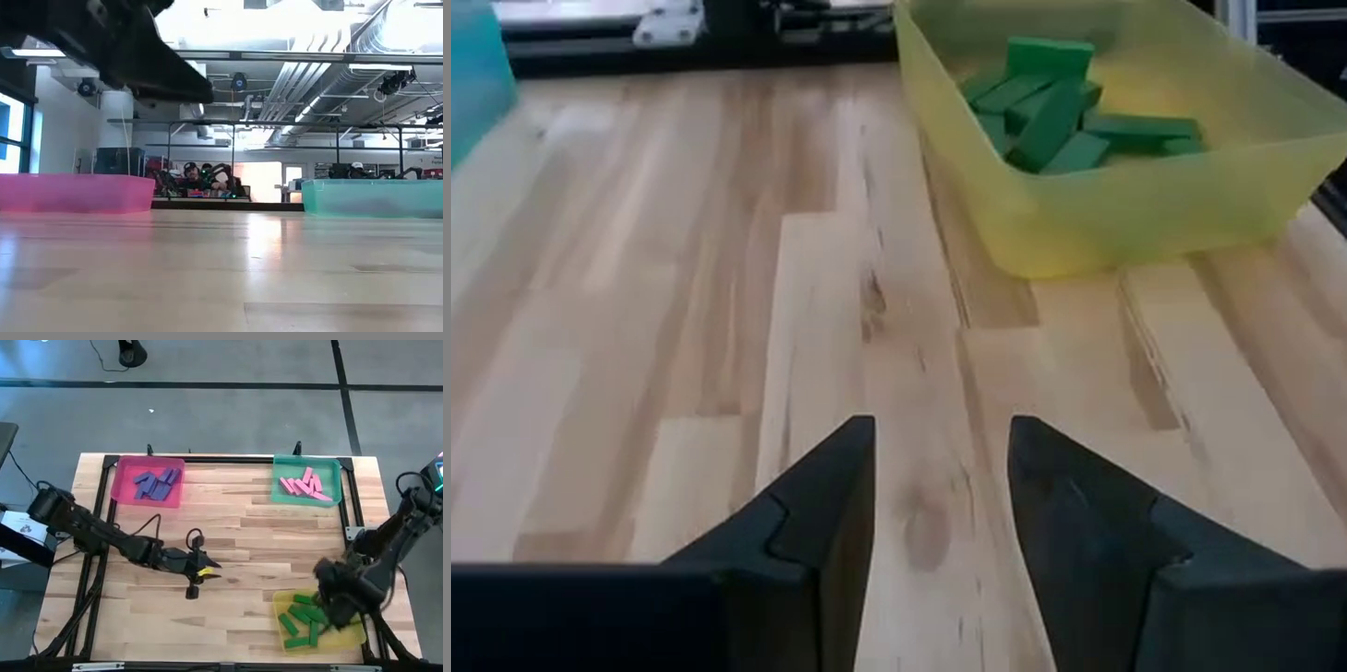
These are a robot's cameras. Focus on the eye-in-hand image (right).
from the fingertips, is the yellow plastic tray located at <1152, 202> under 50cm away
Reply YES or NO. YES
